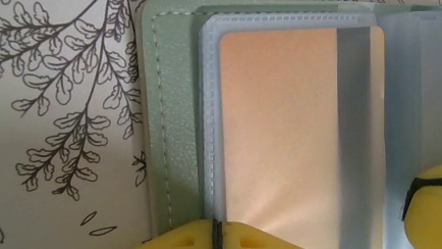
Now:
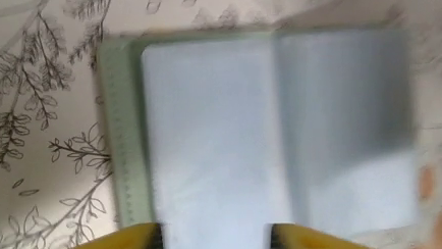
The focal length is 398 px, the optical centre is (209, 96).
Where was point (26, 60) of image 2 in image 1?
[109, 33]
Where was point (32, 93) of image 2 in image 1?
[113, 83]
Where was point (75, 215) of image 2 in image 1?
out of view
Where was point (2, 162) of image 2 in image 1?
[68, 187]
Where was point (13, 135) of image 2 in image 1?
[86, 146]
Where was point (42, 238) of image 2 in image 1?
out of view
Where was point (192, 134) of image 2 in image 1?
[309, 147]
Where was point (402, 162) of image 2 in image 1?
out of view
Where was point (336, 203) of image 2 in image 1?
hidden
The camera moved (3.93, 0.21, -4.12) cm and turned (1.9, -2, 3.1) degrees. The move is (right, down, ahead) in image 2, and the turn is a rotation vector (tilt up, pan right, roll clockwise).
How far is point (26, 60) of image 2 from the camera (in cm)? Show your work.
In image 1: (109, 33)
Lens distortion: small
Without the rotation = (109, 33) rotated by (-1.9, 2, -3.1) degrees = (121, 52)
Shift in x = 121 - 26 = 95 px
Pixels from centre = 121 - 209 = -88 px
Depth = (focal length * move right - pixels from centre * move ahead) / shift = (398 * 3.93 - (-88) * (-4.12)) / 95 = (1564.14 - 362.56) / 95 = 1201.58 / 95 = 12.6 cm
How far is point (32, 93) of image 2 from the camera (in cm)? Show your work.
In image 1: (113, 83)
Lens distortion: small
Without the rotation = (113, 83) rotated by (-1.9, 2, -3.1) degrees = (127, 101)
Shift in x = 127 - 32 = 95 px
Pixels from centre = 127 - 209 = -82 px
Depth = (focal length * move right - pixels from centre * move ahead) / shift = (398 * 3.93 - (-82) * (-4.12)) / 95 = (1564.14 - 337.84) / 95 = 1226.3 / 95 = 12.9 cm
